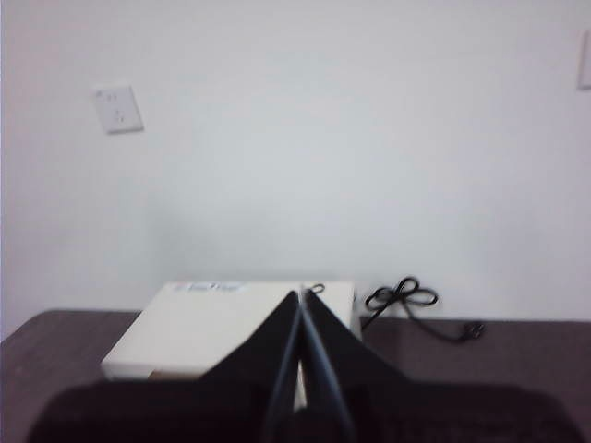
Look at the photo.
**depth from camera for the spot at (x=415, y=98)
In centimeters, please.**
72.4

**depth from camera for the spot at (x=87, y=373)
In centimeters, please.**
89.3

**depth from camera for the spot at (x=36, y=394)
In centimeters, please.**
85.1

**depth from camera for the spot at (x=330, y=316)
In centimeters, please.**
11.0

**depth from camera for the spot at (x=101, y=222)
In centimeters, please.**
98.1

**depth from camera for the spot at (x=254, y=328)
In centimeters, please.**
64.4

